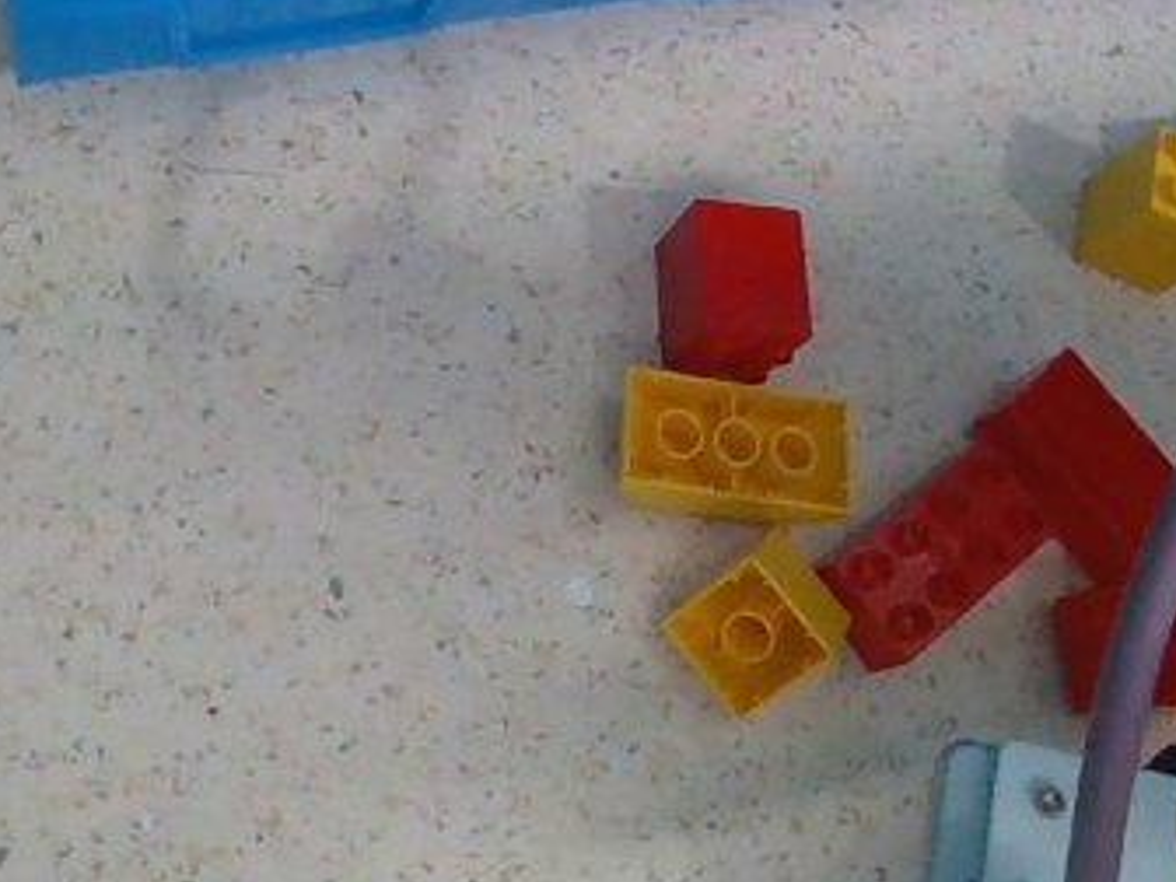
| Euclidean the yellow lego at (719, 449)–the red lego at (729, 264) | 2 inches. |
